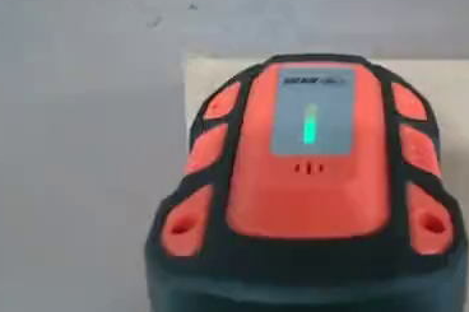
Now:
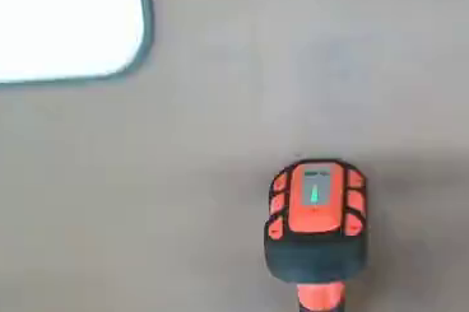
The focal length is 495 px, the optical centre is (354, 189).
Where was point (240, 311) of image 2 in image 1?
out of view
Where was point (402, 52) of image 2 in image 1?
out of view
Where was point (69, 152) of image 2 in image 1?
out of view
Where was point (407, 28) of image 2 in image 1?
out of view
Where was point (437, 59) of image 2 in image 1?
out of view
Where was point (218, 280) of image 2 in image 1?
out of view
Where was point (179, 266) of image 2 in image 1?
out of view
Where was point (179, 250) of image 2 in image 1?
out of view
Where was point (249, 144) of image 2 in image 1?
out of view
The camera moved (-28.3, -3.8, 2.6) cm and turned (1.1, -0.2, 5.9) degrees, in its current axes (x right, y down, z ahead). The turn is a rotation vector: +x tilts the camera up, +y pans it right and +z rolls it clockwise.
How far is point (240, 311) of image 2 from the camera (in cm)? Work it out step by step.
Same point in image 1: out of view, so can't triangulate
Depth ≈ 41.4 cm
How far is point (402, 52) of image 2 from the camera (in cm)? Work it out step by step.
Same point in image 1: out of view, so can't triangulate
Depth ≈ 37.5 cm
